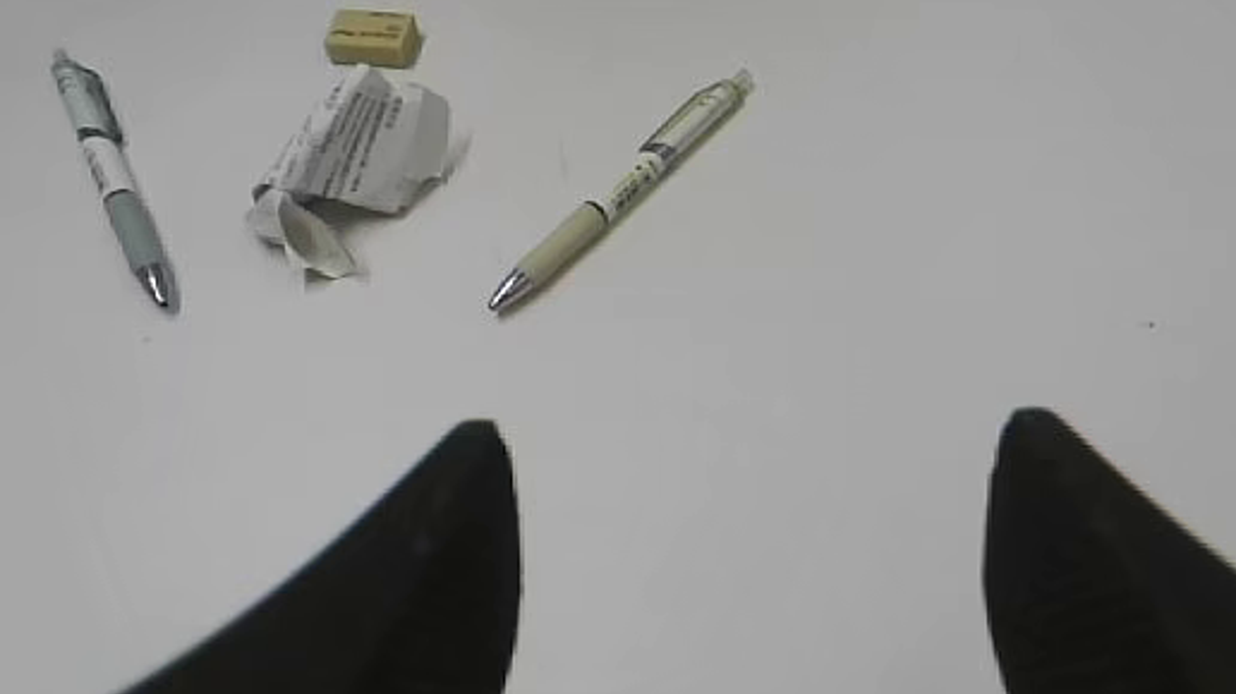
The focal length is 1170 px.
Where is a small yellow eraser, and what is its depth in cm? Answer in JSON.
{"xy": [365, 37], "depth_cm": 47.4}
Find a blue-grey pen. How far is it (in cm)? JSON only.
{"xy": [82, 92], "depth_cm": 45.3}
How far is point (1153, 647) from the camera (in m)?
0.080
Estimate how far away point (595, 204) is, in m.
0.423
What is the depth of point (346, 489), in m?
0.363
